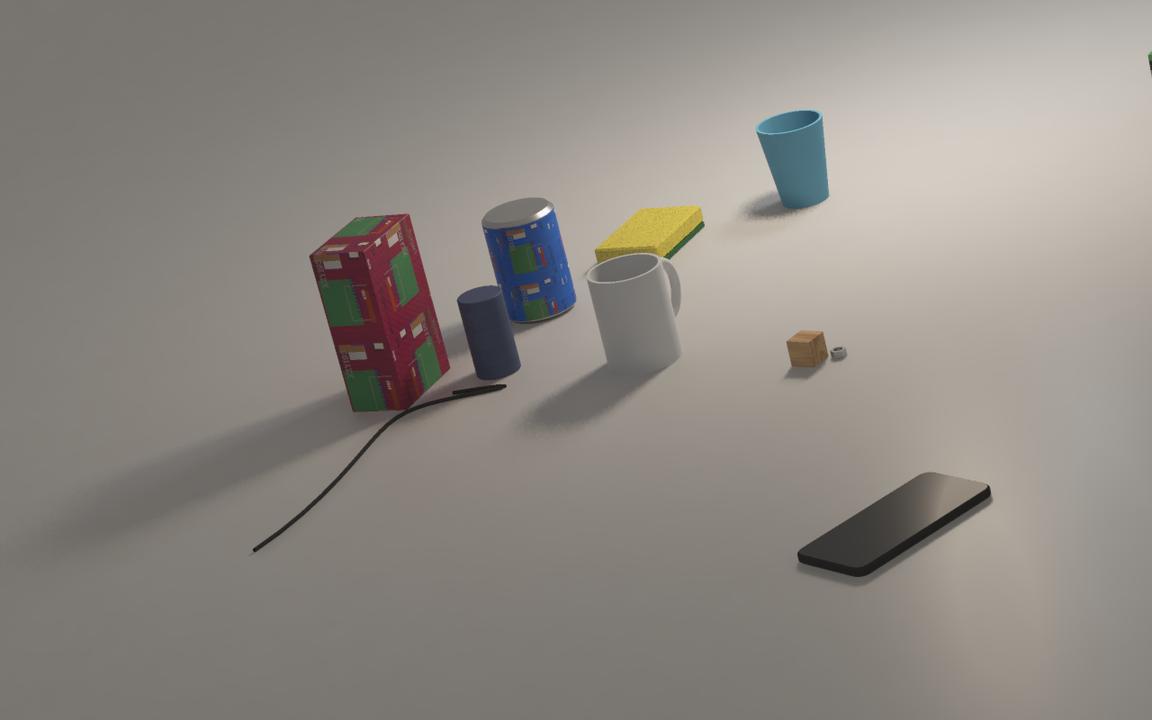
At what distance from the camera does the mug at <636, 311> appear?
A: 298 centimetres B: 183 centimetres C: 69 centimetres D: 113 centimetres
A: 298 centimetres
Which of the cup at <796, 157> or the phone at <894, 524> is the shorter distance from the camera?
A: the cup B: the phone
B: the phone
Could you check if the block at <807, 348> is closer to the camera than 600 centimetres?
A: Yes B: No
A: Yes
In terms of distance to the camera, which is greater: the spot at pixel <487, 370> or the spot at pixel <950, 480>?
A: the spot at pixel <950, 480> B: the spot at pixel <487, 370>
B: the spot at pixel <487, 370>
Estimate the distance from the camera to the spot at pixel <332, 213>.
A: 702 centimetres B: 369 centimetres
B: 369 centimetres
Please tell me the depth of the spot at pixel <688, 173> as seen from the camera.
A: 117 centimetres B: 244 centimetres C: 352 centimetres D: 169 centimetres
C: 352 centimetres
What's the range from the camera to the spot at pixel <400, 409>?
A: 306 centimetres B: 456 centimetres
A: 306 centimetres
Is the spot at pixel <560, 157> more distant from the camera than 200 centimetres?
A: Yes B: No
A: Yes
